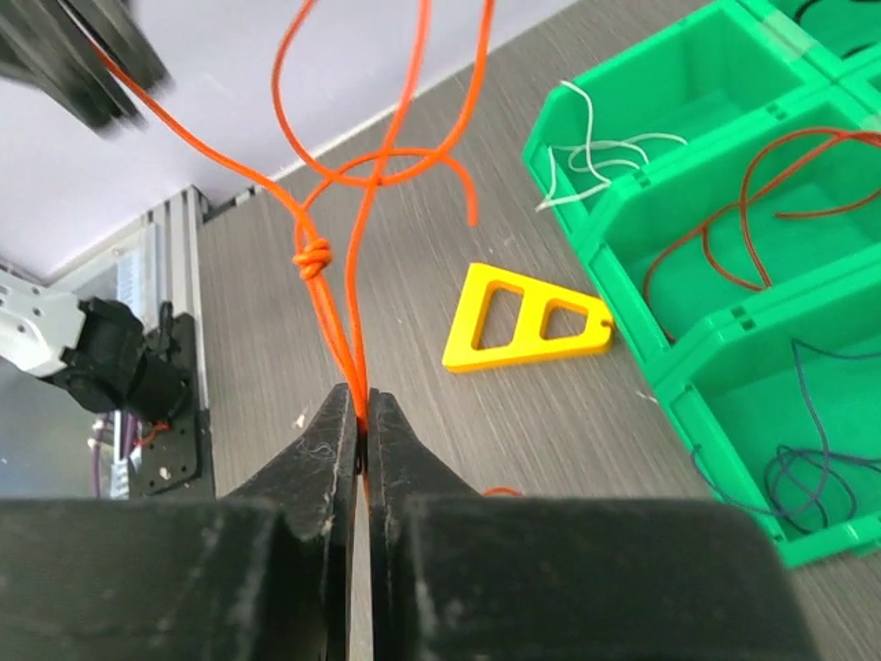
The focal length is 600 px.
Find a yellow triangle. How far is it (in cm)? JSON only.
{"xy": [548, 296], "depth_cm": 46.4}
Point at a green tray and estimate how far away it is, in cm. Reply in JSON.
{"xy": [698, 103], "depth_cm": 49.7}
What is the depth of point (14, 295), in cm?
47.2
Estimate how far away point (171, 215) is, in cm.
79.0
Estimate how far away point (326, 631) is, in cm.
6.2
